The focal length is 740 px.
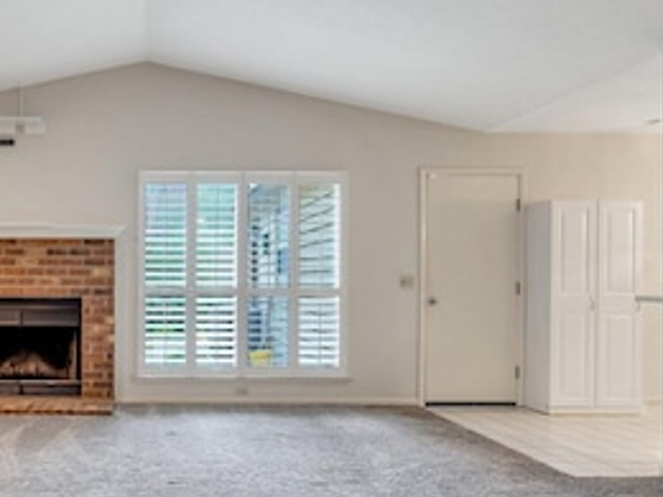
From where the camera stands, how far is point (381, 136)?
6739 millimetres

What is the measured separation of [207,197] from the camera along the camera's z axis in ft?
20.8

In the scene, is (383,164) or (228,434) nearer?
(228,434)

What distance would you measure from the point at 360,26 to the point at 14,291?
3449 mm

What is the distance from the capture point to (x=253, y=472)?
403cm

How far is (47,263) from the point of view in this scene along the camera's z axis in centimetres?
594

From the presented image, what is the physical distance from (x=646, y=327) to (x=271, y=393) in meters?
3.09

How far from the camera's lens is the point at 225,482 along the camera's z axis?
149 inches

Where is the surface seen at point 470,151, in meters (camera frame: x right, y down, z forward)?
(1.09, -0.81, 6.90)

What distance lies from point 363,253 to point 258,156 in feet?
4.00

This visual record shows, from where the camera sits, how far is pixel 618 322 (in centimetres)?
663

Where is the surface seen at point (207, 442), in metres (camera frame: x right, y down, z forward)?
(-0.81, 1.26, 4.72)

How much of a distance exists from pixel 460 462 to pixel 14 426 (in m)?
2.97

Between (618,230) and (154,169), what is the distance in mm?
3746

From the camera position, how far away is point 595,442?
545 centimetres

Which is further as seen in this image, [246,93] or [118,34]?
[246,93]

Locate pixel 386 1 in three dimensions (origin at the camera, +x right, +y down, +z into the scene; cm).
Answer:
(25, -138, 446)

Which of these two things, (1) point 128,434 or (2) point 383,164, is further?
(2) point 383,164

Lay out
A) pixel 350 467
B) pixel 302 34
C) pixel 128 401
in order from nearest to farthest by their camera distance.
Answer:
1. pixel 350 467
2. pixel 302 34
3. pixel 128 401

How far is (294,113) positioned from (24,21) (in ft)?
8.51

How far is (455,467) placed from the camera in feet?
14.5

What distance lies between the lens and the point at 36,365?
601cm

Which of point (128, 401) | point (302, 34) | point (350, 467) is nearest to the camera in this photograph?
point (350, 467)
